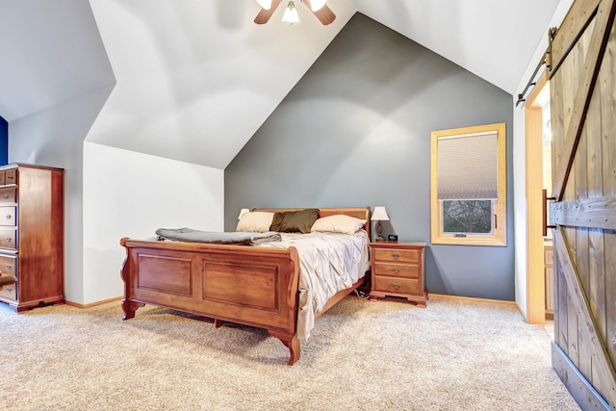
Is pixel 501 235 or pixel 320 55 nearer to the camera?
pixel 501 235

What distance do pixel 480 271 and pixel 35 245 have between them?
511cm

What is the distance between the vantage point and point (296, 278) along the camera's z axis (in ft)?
7.06

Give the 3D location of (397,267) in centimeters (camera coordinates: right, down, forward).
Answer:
(104, 72, 356)

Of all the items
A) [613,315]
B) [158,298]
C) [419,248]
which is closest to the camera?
[613,315]

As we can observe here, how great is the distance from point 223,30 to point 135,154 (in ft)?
6.39

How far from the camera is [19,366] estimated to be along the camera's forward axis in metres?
2.11

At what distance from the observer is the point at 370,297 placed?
369 cm

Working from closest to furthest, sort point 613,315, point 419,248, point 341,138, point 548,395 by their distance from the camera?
point 613,315
point 548,395
point 419,248
point 341,138

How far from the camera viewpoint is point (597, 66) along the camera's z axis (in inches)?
56.9

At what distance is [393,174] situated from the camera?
407cm

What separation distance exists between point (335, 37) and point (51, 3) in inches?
131

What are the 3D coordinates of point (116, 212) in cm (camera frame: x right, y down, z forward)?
(-237, 8, 378)

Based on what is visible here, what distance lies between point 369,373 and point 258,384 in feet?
2.33

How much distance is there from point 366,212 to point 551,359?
2.40 m

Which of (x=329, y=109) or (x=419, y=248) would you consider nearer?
(x=419, y=248)

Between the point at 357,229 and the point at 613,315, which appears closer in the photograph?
the point at 613,315

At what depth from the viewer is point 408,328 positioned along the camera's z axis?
276cm

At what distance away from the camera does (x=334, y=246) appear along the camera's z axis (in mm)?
2914

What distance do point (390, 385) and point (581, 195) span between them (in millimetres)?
1513

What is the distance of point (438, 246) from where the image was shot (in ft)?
12.5

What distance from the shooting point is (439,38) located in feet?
11.1

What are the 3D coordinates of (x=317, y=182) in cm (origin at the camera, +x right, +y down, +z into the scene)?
(14, -35, 460)
